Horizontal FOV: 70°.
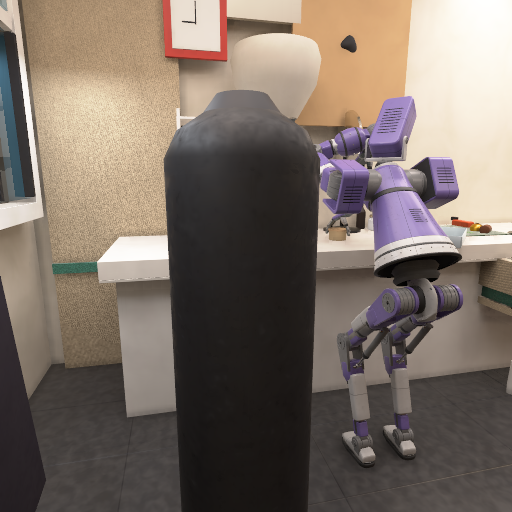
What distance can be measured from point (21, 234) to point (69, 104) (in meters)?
0.734

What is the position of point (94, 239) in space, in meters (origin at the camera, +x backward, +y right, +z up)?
(-2.118, -0.932, 0.095)

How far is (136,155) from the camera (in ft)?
6.807

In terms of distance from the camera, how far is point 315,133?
2354 millimetres

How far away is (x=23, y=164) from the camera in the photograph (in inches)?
66.50

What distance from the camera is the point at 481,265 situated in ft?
6.717

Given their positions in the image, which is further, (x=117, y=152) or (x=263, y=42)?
(x=117, y=152)

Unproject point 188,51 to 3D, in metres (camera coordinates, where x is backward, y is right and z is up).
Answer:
(-2.002, -0.368, 1.116)

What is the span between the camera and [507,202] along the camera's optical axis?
2785 millimetres

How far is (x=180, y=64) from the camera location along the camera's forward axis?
2.101 metres

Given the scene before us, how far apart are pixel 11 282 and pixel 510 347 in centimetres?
280.4

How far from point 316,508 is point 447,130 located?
244.0 centimetres

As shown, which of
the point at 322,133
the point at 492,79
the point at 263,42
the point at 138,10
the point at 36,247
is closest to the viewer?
the point at 263,42

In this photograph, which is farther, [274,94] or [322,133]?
[322,133]

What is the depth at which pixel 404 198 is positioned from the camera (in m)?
1.290

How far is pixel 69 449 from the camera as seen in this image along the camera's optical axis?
5.155 feet

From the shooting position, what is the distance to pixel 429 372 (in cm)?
212.9

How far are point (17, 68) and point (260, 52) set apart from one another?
3.555 ft

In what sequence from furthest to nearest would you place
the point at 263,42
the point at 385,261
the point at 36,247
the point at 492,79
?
the point at 492,79 → the point at 36,247 → the point at 263,42 → the point at 385,261

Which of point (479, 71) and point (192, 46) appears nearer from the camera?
point (192, 46)

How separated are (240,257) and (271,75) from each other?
1.354 metres

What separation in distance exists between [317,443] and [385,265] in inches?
35.40

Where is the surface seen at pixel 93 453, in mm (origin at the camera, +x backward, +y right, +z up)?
(-1549, -686, -834)
